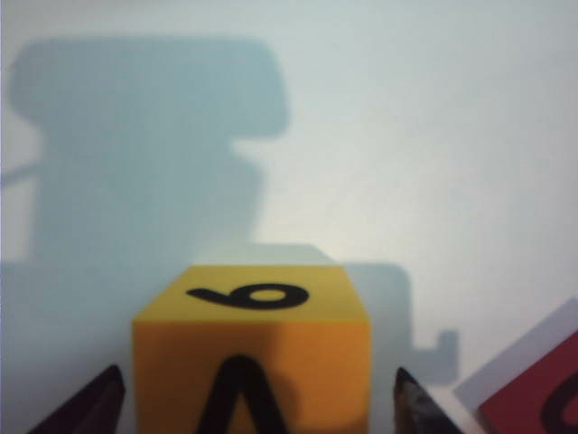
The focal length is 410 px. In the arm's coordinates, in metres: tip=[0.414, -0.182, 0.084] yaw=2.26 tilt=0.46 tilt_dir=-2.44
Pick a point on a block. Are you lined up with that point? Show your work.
Block: pixel (246, 348)
Where the gripper would land: (256, 382)
Error right in the picture ≈ -0.001 m
Error up in the picture ≈ 0.013 m
Picture right, in the arm's axes = (cos(yaw), sin(yaw)) = (cos(2.26), sin(2.26)) = (-0.636, 0.772)
Picture up, in the arm's axes = (-sin(yaw), cos(yaw)) = (-0.772, -0.636)
Move = error right * picture right + error up * picture up = -0.001 * (-0.636, 0.772) + 0.013 * (-0.772, -0.636) = (-0.009, -0.009) m
New position = tip + move = (0.414, -0.182) + (-0.009, -0.009) = (0.405, -0.191) m
Distance to move = sqrt((-0.009)^2 + (-0.009)^2) = 0.013 m
Lined up (within 0.02 m)? 0.013 < 0.02, so yes
